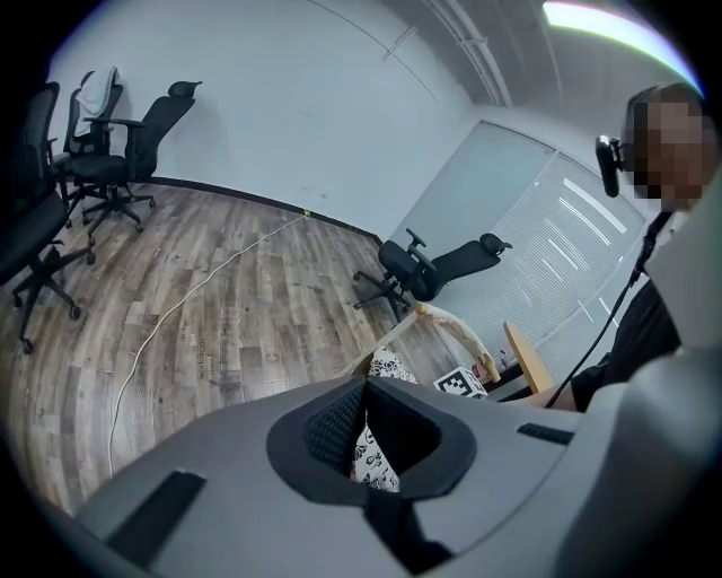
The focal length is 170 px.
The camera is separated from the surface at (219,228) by 108 centimetres.
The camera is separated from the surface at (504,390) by 115 centimetres.
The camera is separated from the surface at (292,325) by 95 centimetres.
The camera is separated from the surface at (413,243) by 155 centimetres.
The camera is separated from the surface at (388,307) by 163 centimetres.
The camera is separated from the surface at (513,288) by 130 centimetres.
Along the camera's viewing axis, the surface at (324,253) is 166 centimetres out.
